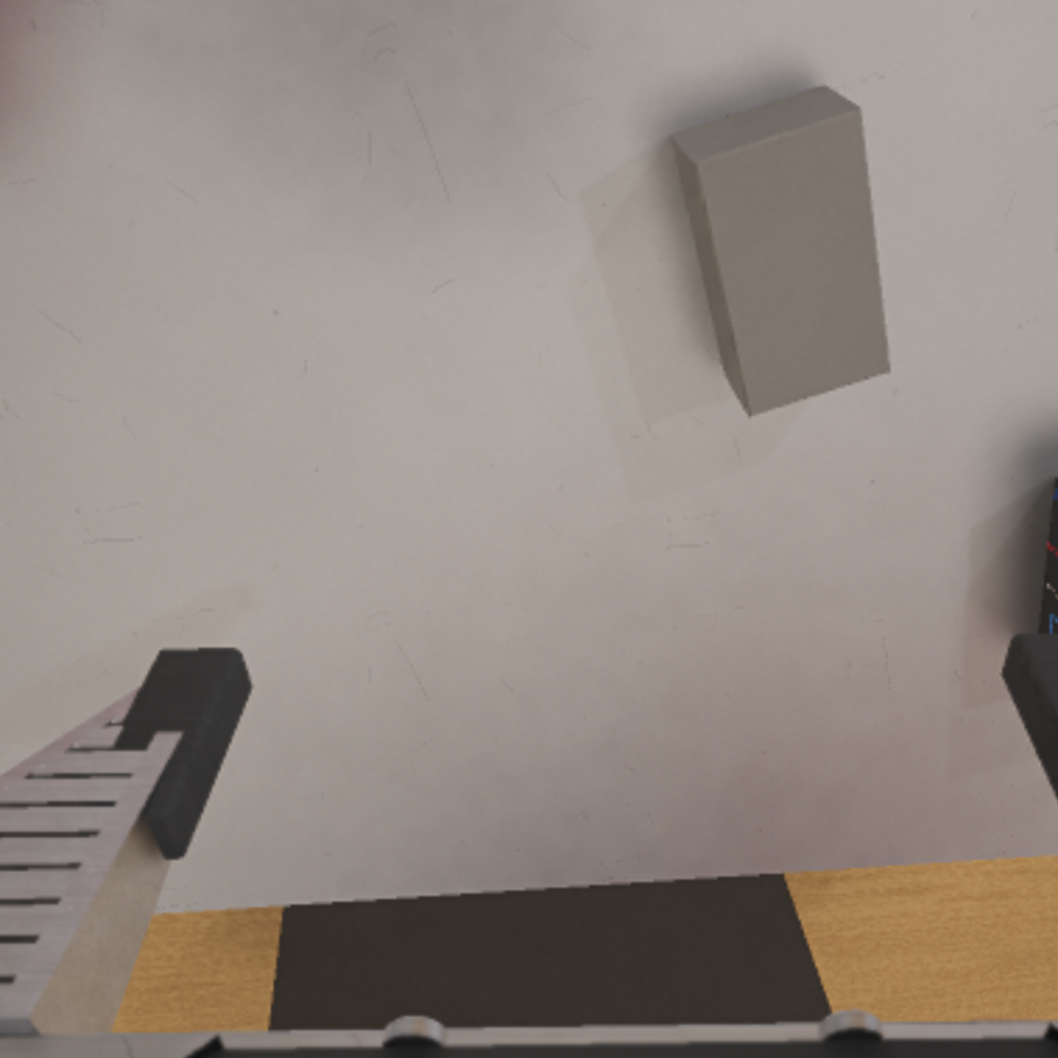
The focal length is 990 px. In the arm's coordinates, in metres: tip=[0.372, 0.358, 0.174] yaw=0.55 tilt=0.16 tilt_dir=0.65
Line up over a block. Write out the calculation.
Block: pixel (788, 247)
Spot straight below the gripper: (530, 285)
Error right in the image ≈ 0.056 m
Error up in the image ≈ 0.014 m
Image right, in the arm's axes = (cos(yaw), sin(yaw)) = (cos(0.55), sin(0.55)) = (0.853, 0.523)
Image up, in the arm's axes = (-sin(yaw), cos(yaw)) = (-0.523, 0.853)
Move = error right * image right + error up * image up = 0.056 * (0.853, 0.523) + 0.014 * (-0.523, 0.853) = (0.040, 0.041) m
New position = tip + move = (0.372, 0.358) + (0.040, 0.041) = (0.412, 0.399) m
Length of the move = sqrt(0.040^2 + 0.041^2) = 0.057 m
Lined up already (within 0.02 m)? 0.057 >= 0.02, so no
